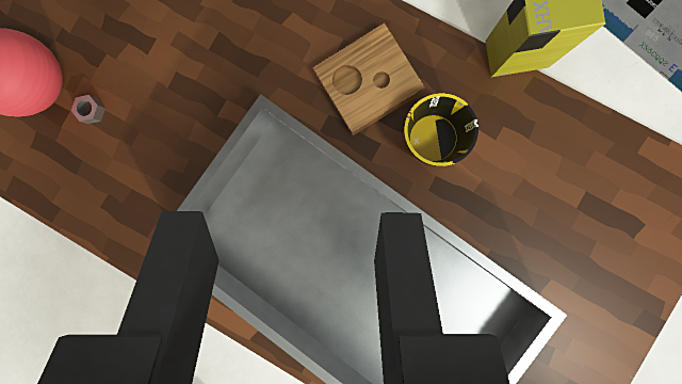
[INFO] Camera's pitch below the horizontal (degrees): 85°
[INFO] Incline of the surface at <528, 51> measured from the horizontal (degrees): 90°
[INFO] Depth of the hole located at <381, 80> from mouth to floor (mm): 7 millimeters
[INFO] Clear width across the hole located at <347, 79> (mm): 22 millimeters
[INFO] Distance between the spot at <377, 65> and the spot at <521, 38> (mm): 99 millimeters
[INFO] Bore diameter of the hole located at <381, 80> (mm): 12 millimeters
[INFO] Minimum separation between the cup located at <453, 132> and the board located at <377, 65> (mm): 12 millimeters
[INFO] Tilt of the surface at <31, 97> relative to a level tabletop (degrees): 77°
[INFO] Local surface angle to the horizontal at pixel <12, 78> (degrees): 48°
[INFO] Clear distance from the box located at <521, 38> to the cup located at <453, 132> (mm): 39 millimeters
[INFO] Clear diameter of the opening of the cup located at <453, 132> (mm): 44 millimeters
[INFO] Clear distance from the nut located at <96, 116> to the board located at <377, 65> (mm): 171 millimeters
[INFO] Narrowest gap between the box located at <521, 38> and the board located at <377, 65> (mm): 52 millimeters
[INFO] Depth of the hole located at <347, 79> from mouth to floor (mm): 8 millimeters
